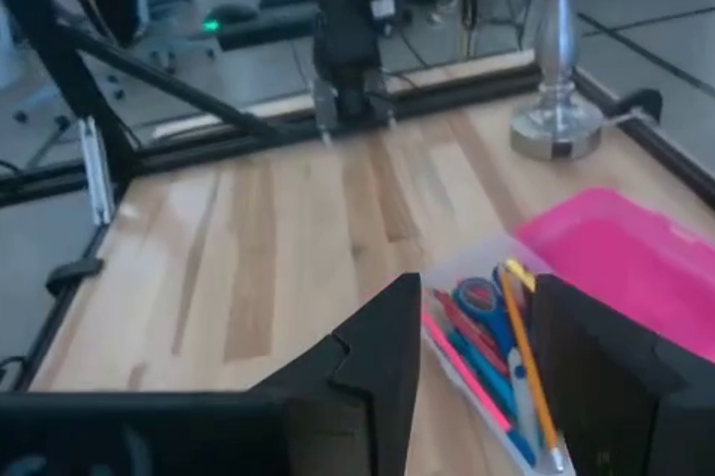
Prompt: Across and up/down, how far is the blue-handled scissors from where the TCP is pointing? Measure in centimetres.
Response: Move 3.3 centimeters to the right and 18.3 centimeters down to align with the blue-handled scissors.

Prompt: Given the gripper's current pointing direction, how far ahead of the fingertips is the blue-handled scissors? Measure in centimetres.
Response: 30.0 centimeters or so.

